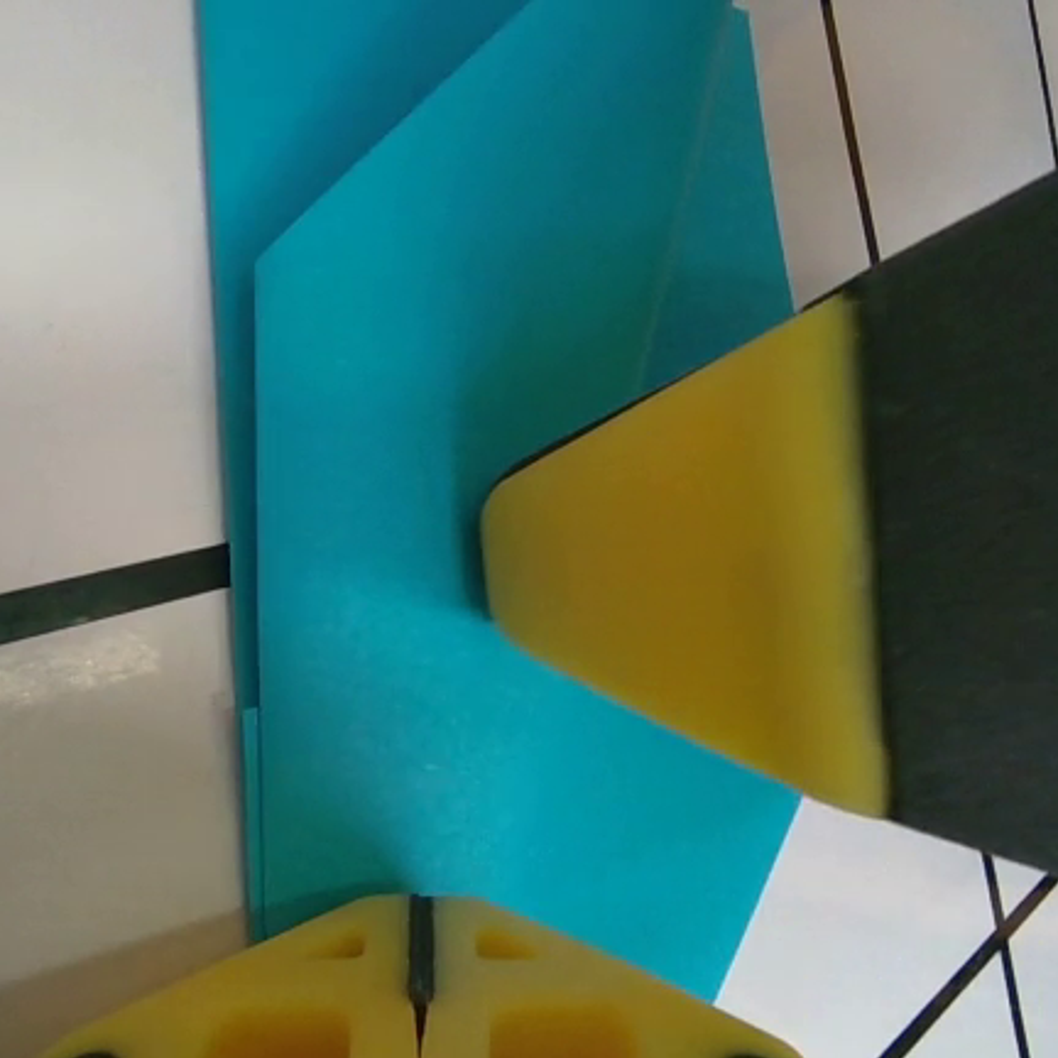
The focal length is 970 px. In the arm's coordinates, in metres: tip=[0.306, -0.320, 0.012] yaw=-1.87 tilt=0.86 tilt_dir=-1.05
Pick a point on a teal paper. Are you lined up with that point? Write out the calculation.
Teal paper: at (456, 307)
Going straight down, the gripper lands at: (390, 937)
Error right in the picture ≈ 0.003 m
Error up in the picture ≈ 0.065 m
Picture right, in the arm's axes = (cos(yaw), sin(yaw)) = (cos(-1.87), sin(-1.87)) = (-0.295, -0.956)
Picture up, in the arm's axes = (-sin(yaw), cos(yaw)) = (0.956, -0.295)
Move = error right · picture right + error up · picture up = 0.003 · (-0.295, -0.956) + 0.065 · (0.956, -0.295) = (0.061, -0.022) m
Target = tip + move = (0.306, -0.320) + (0.061, -0.022) = (0.367, -0.342) m
Distance to move = √(0.061² + (-0.022)²) = 0.065 m
Lined up (within 0.02 m)? 0.065 ≥ 0.02, so no
